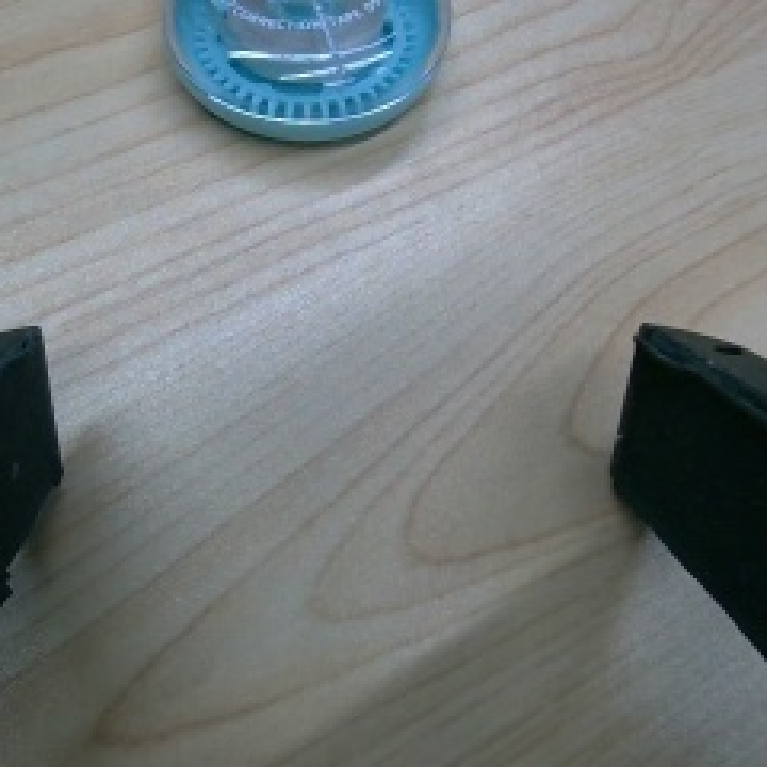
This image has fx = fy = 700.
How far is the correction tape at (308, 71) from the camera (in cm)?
12.6
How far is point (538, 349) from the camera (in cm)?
11.1
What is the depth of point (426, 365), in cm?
11.0
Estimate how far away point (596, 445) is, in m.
0.10
